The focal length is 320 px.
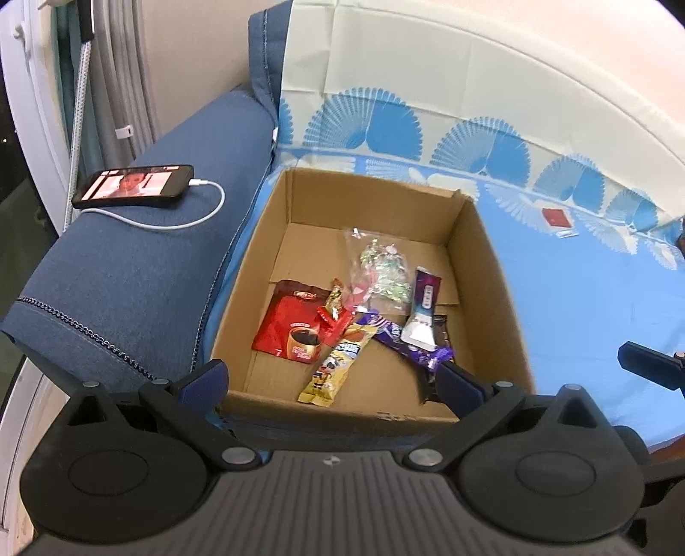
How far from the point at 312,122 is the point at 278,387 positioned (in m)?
0.57

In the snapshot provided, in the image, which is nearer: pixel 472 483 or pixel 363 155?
pixel 472 483

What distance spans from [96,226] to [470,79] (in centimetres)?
75.5

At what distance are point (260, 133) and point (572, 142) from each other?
78.0 cm

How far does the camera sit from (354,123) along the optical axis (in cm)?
65.1

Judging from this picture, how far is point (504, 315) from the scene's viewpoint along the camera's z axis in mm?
310

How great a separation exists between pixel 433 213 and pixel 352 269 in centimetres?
15.7

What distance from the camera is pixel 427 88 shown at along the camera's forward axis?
58.9 centimetres

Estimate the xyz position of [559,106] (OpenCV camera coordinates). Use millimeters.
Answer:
(565, -450, 553)

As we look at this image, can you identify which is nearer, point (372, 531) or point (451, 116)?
point (372, 531)

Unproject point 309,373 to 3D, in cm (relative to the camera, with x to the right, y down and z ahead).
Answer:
(-2.8, 9.7, 34.3)

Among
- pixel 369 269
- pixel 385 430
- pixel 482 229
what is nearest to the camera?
pixel 385 430

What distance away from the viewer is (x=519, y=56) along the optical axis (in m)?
0.50

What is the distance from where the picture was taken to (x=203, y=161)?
413 mm

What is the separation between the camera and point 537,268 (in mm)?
533

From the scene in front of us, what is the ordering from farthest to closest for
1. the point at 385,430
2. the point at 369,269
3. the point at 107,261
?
the point at 369,269
the point at 107,261
the point at 385,430

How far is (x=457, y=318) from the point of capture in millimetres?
412

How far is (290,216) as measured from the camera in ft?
1.64

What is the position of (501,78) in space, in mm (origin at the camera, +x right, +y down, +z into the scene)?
(386, -479, 546)

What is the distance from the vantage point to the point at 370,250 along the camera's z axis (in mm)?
470

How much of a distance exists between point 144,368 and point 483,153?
0.79m

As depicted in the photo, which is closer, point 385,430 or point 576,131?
point 385,430

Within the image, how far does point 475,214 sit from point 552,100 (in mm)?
510
